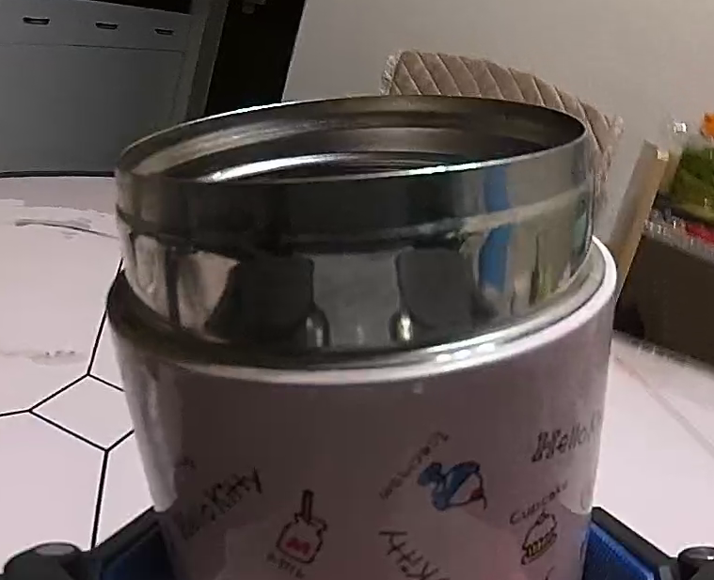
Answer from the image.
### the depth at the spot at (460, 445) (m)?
It's 0.079 meters away.

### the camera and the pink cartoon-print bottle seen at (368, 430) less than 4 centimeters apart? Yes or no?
no

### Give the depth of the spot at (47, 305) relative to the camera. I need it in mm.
The spot at (47, 305) sits about 372 millimeters away.

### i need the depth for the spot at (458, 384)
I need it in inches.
Roughly 3.0 inches.

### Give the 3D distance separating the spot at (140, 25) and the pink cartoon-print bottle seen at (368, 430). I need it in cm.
It comes to 284.4 centimeters.

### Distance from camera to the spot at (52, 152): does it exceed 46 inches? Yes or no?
yes

